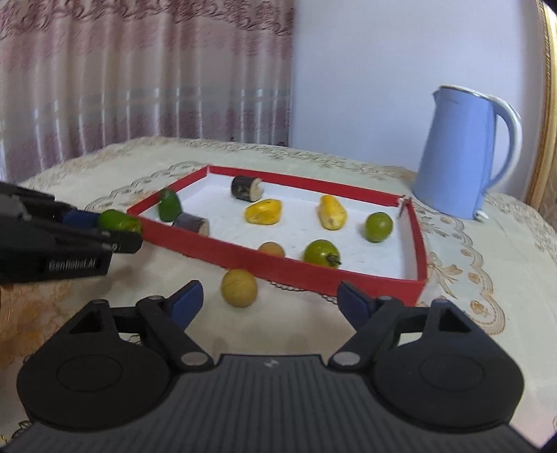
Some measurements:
Question: How far into the scene is the surface at [131, 103], counting from the camera? Report lengths in centimetres. No need to be exact.
Answer: 90 centimeters

Question: Find the depth of the surface at [335, 200]. Report lengths in centimetres. No need to be exact.
Answer: 33 centimeters

Question: Need depth of the surface at [296, 277] from the camera. Report lengths in centimetres. No need to be exact.
Answer: 22 centimeters

Question: Is the surface at [291, 58] at a shallower depth than the surface at [87, 93]? Write 1 for yes and 0 for no.
Answer: 0

Question: What's the z-distance of the surface at [229, 112] from the camera? Report lengths in centimetres. No need to be exact.
Answer: 119 centimeters

Question: How far do you reckon the surface at [291, 58] is from the surface at [296, 277]? Report lengths in centimetres. No need to be exact.
Answer: 140 centimeters

Question: What distance separates the surface at [460, 323] from the camera? Report lengths in centimetres. No need to be exact.
Answer: 6 centimeters

Question: How far is the surface at [335, 200] located from the surface at [229, 112]? Report lengths in centimetres. No need to be exact.
Answer: 104 centimeters

